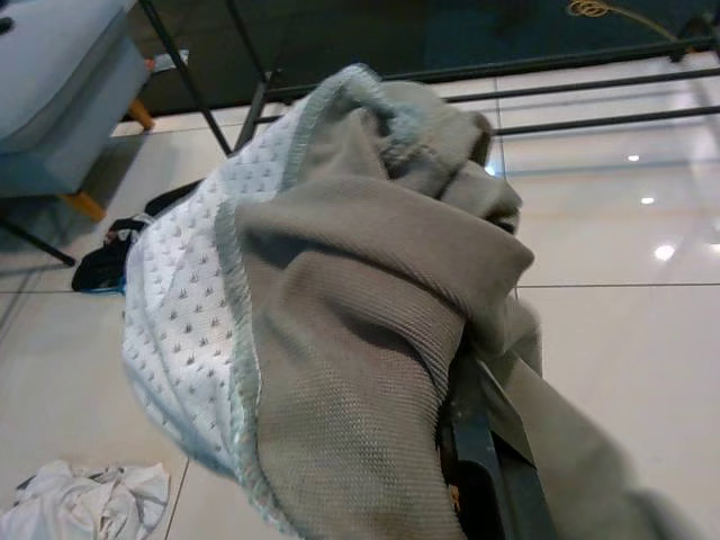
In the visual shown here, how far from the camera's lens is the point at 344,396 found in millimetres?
74

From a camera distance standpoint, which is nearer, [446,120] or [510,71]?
[446,120]

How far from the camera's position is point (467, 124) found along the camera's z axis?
0.375 ft

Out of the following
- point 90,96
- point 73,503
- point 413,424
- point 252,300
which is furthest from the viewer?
point 90,96

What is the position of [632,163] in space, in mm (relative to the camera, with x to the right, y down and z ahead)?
(525, -195, 877)

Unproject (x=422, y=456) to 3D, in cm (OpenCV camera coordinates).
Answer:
(0.9, 2.9, 7.0)

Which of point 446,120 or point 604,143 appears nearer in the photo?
point 446,120

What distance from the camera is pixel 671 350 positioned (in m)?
0.69

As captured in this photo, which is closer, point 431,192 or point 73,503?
point 431,192

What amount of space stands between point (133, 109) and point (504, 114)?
980 millimetres

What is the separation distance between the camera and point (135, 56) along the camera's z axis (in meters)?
1.16

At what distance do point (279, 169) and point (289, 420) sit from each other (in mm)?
85

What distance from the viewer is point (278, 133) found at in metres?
0.15

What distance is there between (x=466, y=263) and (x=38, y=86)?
108.9cm

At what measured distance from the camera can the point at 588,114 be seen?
3.149 feet

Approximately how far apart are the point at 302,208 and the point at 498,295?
0.05 meters

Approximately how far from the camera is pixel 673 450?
0.62 meters

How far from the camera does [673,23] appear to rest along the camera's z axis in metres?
1.03

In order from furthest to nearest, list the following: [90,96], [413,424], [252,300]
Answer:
[90,96], [252,300], [413,424]

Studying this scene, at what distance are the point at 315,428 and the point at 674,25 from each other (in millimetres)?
1320

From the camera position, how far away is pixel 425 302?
80 mm

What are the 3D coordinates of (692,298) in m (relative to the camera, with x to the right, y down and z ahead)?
(0.525, 0.053, 0.720)

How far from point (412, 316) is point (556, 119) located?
103.1cm
